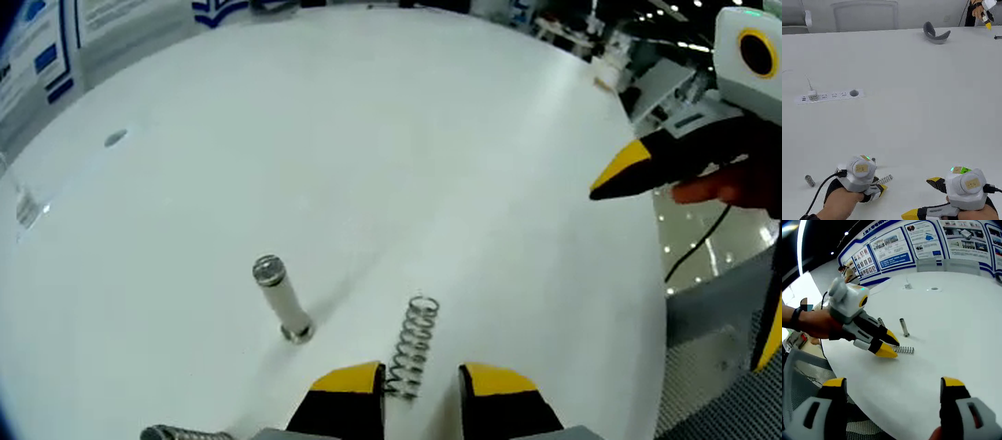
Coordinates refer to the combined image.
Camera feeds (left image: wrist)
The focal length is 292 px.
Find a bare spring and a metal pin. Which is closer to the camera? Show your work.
Bare spring: pixel (413, 340), depth ≈ 13.5 cm
Metal pin: pixel (281, 298), depth ≈ 9.4 cm
Comparison: 9.4 < 13.5
Closer to the camera: metal pin
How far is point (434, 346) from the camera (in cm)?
13.9
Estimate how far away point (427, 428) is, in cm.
11.0
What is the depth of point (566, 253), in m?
0.20
